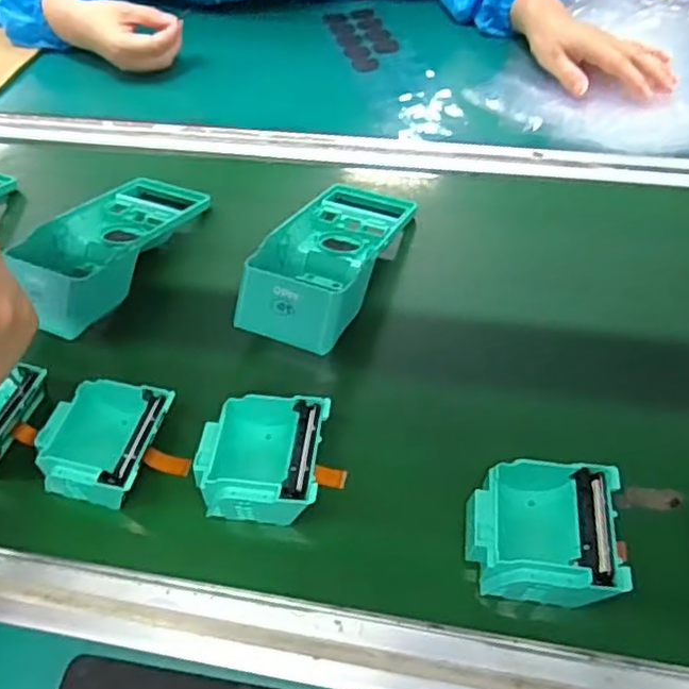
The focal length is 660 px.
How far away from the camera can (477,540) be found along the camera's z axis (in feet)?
1.205

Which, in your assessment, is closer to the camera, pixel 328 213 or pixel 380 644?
pixel 380 644

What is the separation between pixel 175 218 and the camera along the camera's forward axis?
21.69 inches

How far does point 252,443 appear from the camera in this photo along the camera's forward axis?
42.6 centimetres

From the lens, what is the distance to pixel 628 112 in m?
0.635

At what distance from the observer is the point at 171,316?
541mm

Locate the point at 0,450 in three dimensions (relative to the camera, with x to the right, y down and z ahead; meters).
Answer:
(-0.233, 0.072, 0.439)

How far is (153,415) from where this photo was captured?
0.420m

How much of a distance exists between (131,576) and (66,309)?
20.0 centimetres

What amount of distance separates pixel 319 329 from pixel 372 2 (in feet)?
1.800

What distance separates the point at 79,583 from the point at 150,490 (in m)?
0.070

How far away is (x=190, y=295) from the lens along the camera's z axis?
21.66 inches

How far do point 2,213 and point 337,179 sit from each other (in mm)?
313

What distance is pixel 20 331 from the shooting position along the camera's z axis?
0.341 metres

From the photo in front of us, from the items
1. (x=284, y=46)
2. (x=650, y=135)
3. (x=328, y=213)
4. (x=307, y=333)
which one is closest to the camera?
(x=307, y=333)

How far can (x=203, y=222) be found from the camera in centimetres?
59.8

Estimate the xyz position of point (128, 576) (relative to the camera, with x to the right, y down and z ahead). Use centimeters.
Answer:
(-13.1, 14.0, 39.2)

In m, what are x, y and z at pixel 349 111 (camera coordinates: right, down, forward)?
(0.005, -0.244, 0.693)

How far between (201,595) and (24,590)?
10.7 centimetres

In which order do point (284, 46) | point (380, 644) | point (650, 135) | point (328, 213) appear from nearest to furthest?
point (380, 644) → point (328, 213) → point (650, 135) → point (284, 46)

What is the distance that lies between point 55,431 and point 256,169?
321 millimetres

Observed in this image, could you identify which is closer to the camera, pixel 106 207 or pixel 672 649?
pixel 672 649
